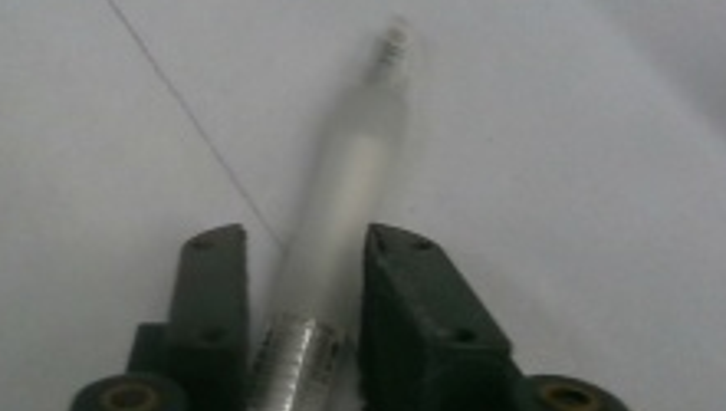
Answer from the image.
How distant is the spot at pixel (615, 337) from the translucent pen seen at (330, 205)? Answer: Estimated: 2 inches.
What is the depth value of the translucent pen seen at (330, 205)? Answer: Around 5 inches.
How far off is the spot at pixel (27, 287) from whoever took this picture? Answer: It's 4 inches away.
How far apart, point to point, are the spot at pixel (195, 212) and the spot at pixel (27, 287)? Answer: 1 inch
